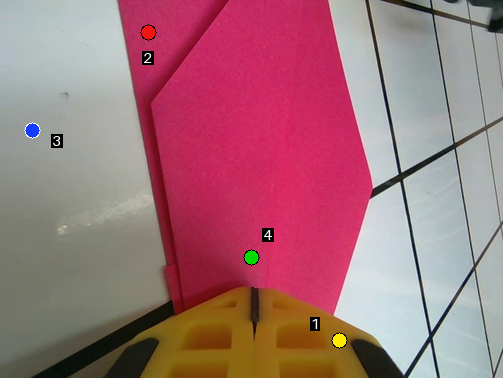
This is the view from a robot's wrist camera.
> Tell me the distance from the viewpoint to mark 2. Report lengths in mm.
Approximately 83 millimetres.
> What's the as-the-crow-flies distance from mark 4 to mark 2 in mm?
Approximately 70 millimetres.
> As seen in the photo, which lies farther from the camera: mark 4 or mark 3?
Mark 4.
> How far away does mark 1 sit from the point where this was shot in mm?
Approximately 63 millimetres.
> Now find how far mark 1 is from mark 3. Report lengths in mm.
Approximately 78 millimetres.
